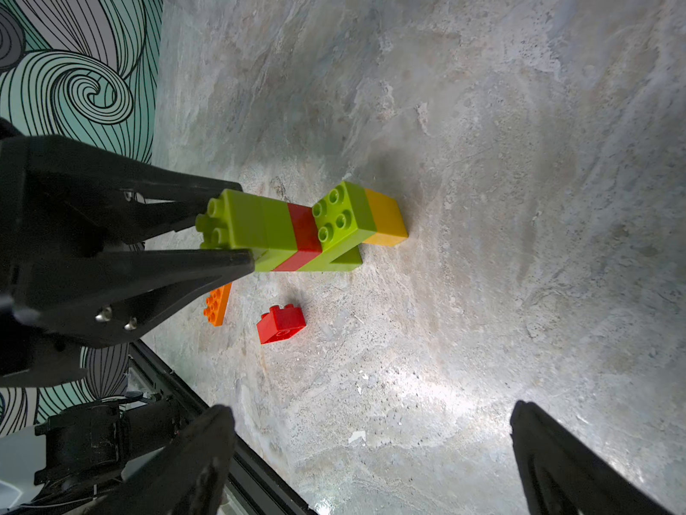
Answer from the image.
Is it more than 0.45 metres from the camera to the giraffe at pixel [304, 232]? No
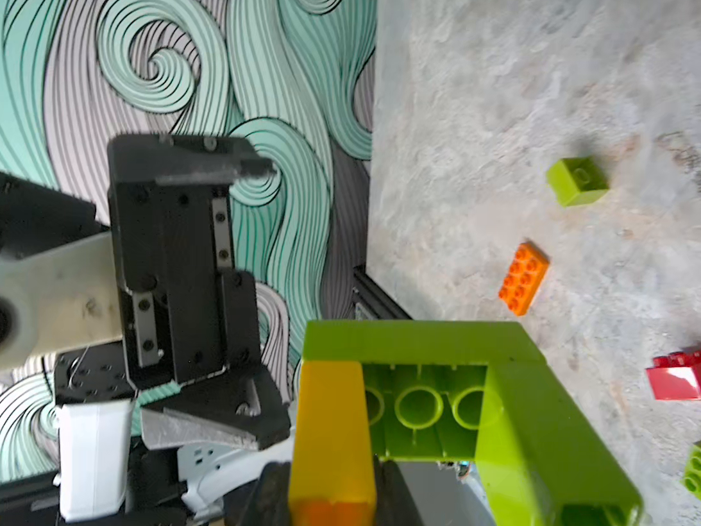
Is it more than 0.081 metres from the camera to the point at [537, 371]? Yes
